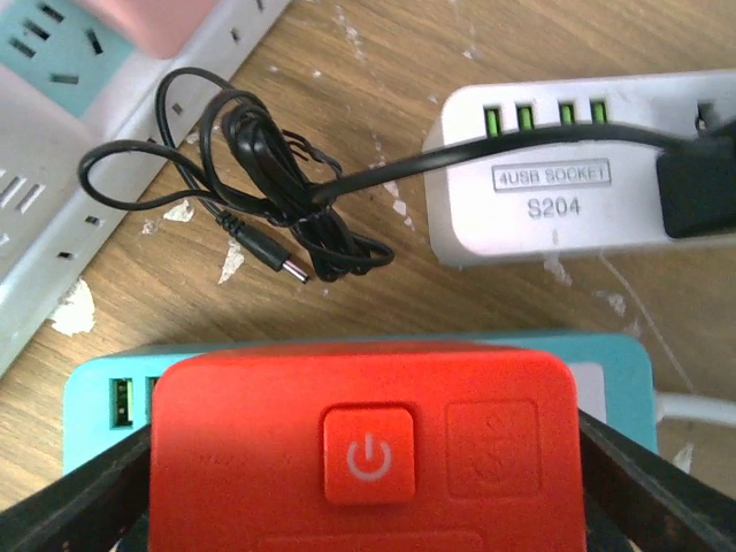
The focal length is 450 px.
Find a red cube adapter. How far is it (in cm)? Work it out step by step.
Pixel: (372, 447)
Edges: (152, 446), (577, 446)
Size in the image = 577 − 152 = 425 px
Actual size ≈ 5.8 cm
Distance from the camera = focal length × actual size / size in the image = 450 × 5.8 / 425 = 6.1 cm
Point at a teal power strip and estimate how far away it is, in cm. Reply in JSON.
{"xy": [108, 391], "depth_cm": 11.6}
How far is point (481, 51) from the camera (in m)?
0.159
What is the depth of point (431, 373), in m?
0.061
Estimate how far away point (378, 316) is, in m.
0.151
